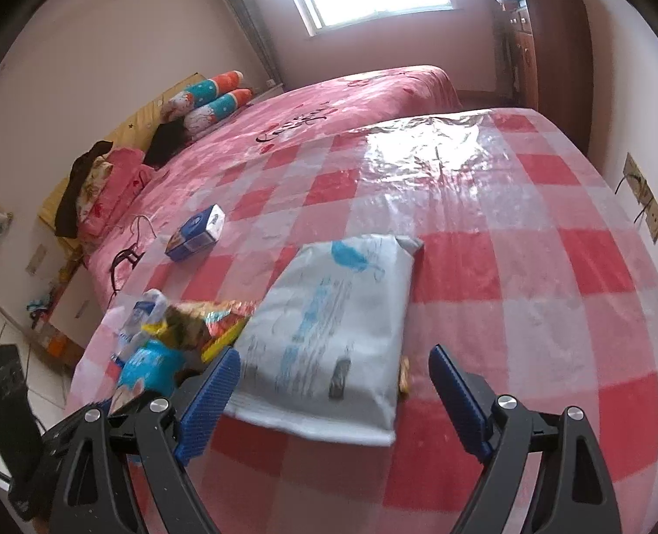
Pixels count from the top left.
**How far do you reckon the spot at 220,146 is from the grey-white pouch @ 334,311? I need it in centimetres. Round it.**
123

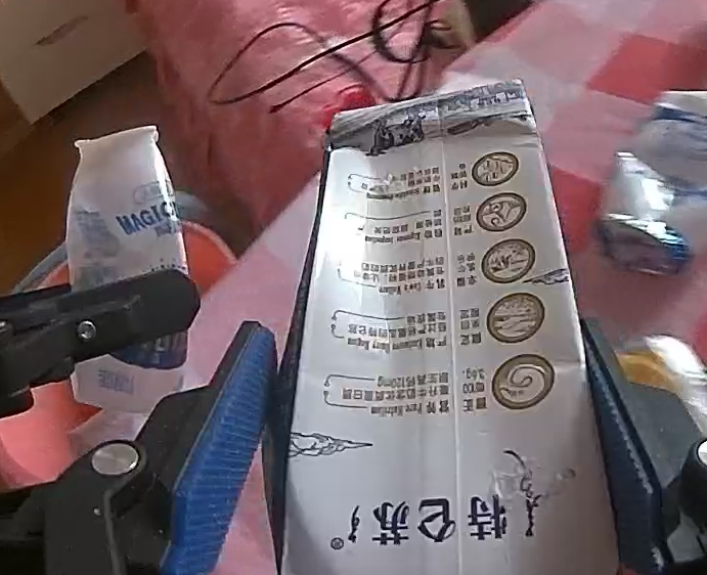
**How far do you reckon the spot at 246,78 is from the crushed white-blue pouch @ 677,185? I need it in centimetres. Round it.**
50

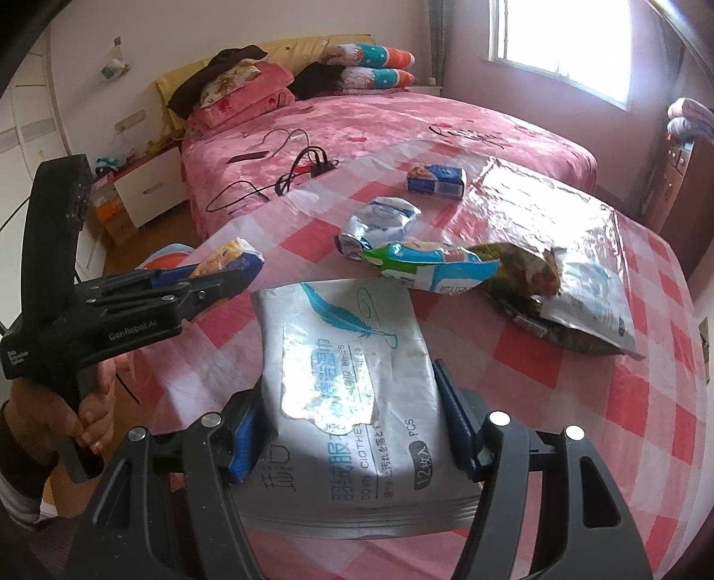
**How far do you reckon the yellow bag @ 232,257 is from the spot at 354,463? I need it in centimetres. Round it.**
16

